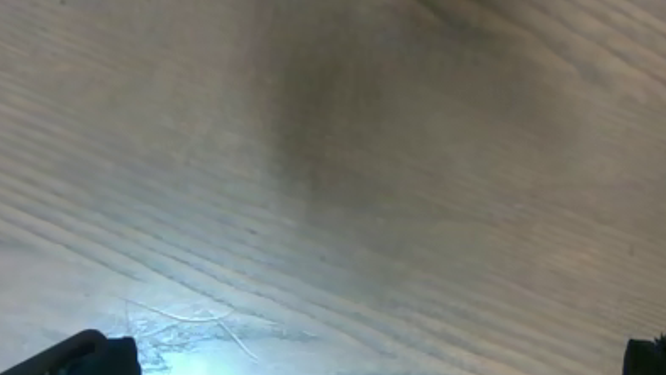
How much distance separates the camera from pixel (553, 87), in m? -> 0.304 m
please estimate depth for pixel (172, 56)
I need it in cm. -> 28.9 cm
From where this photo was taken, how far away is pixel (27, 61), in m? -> 0.284 m
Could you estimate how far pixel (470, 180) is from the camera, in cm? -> 29.9 cm
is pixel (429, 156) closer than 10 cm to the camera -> no
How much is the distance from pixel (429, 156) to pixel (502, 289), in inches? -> 3.3 in
